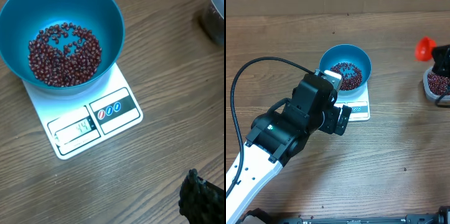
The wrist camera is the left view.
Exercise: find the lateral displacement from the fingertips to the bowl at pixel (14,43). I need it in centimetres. Left by 10.8 cm
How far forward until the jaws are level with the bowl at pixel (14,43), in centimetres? About 23.5 cm
